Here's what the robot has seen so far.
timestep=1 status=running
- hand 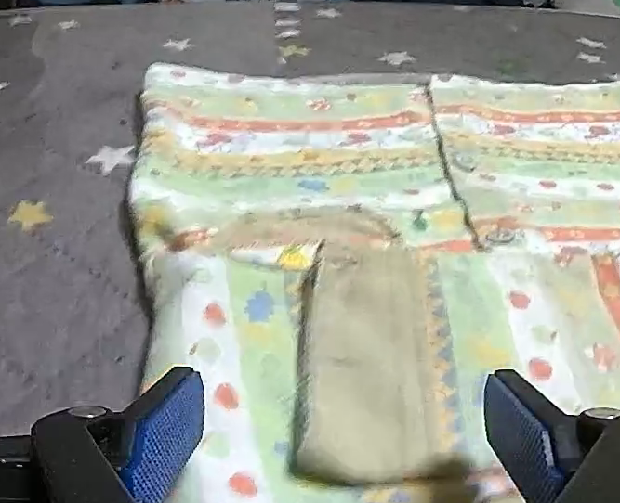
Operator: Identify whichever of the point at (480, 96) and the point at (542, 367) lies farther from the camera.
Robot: The farther one is the point at (480, 96).
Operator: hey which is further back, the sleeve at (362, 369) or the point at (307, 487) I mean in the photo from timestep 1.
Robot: The sleeve at (362, 369), I'd say.
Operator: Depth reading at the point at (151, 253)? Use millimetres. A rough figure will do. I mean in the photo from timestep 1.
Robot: Depth: 263 mm.
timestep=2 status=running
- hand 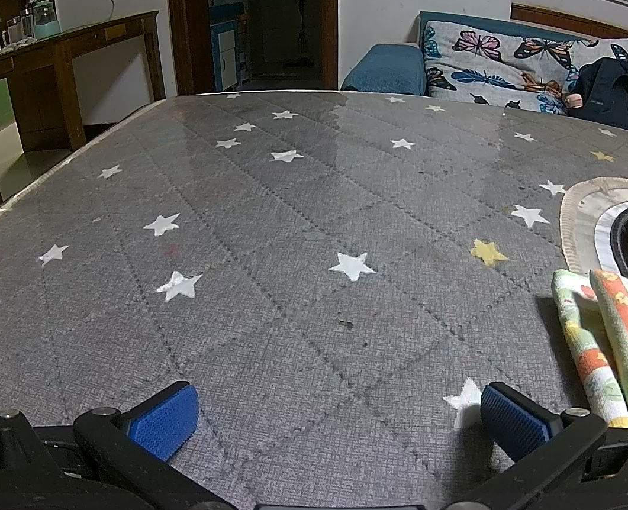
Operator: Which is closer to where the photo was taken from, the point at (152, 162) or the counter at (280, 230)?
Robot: Pretty sure it's the counter at (280, 230).
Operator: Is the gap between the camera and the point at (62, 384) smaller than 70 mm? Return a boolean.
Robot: False
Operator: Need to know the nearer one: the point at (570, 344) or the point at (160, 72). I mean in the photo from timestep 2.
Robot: The point at (570, 344).
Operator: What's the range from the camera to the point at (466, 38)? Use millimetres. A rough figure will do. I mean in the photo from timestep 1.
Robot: 538 mm.
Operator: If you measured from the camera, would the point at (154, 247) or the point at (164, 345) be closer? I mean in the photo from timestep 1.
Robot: It's the point at (164, 345).
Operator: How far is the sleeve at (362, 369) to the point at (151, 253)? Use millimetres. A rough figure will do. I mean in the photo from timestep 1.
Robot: That's roughly 102 mm.
